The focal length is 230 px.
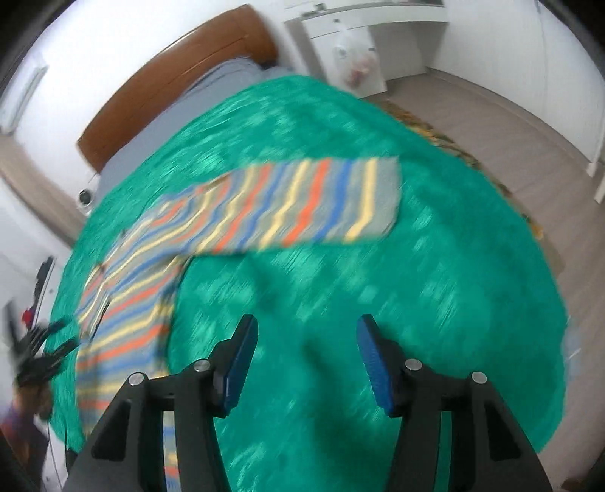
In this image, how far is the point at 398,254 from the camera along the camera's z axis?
152 mm

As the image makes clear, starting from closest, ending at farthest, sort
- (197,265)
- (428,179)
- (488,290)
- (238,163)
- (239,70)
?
1. (488,290)
2. (428,179)
3. (197,265)
4. (238,163)
5. (239,70)

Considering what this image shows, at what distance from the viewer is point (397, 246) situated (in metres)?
0.156

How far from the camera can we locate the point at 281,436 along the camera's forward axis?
0.389 ft

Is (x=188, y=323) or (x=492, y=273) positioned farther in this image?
(x=188, y=323)

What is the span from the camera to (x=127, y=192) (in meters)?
0.673

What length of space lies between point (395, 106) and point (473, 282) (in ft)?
5.255

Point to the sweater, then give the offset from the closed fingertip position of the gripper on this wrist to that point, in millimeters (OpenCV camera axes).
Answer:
(125, 302), offset (-269, 32, 136)

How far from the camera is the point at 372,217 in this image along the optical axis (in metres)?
0.177

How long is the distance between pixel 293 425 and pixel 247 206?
218 mm

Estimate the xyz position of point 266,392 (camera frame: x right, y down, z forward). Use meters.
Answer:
(-0.027, 0.097, 0.144)

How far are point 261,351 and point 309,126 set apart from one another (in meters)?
0.303

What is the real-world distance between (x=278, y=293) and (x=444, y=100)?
6.082ft

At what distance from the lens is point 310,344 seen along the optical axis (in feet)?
0.494

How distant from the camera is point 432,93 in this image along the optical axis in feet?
4.089

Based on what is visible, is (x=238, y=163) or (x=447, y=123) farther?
(x=447, y=123)

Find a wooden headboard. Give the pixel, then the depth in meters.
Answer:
(177, 79), 1.055 meters

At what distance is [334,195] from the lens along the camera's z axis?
20.8 cm

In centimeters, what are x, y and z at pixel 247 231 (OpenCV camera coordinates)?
(-5.7, -2.5, 22.7)
